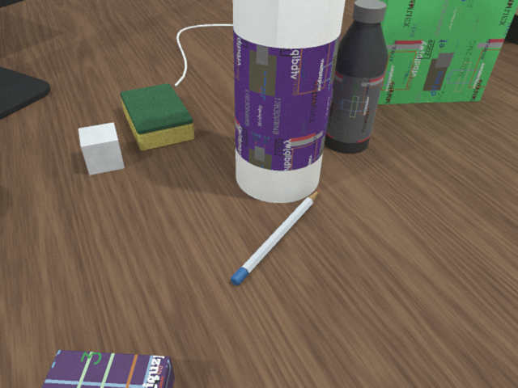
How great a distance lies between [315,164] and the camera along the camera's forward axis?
40.5cm

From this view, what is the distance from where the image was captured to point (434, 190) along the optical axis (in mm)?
437

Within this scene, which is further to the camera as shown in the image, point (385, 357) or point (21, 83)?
point (21, 83)

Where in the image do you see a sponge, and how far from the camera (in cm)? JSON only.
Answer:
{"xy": [157, 116], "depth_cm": 48.1}

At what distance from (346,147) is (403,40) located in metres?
0.160

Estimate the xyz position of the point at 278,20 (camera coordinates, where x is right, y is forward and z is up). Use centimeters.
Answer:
(1.4, 30.4, 12.4)

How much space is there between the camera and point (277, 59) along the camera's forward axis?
0.322 meters

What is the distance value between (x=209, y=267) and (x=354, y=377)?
14.1 cm

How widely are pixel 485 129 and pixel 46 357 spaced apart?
0.527m

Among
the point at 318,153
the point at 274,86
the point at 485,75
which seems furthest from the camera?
the point at 485,75

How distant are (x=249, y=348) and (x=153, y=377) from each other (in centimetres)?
7.3

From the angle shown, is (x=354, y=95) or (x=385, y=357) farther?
(x=354, y=95)

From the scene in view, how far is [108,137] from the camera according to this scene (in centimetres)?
43.3

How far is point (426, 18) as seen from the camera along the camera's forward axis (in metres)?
0.502

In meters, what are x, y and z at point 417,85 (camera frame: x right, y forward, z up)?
(0.209, 0.559, 0.143)

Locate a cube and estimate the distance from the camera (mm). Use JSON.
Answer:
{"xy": [100, 148], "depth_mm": 429}

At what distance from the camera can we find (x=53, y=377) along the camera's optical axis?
0.824ft

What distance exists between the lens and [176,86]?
601 millimetres

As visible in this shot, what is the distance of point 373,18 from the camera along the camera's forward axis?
1.303 ft
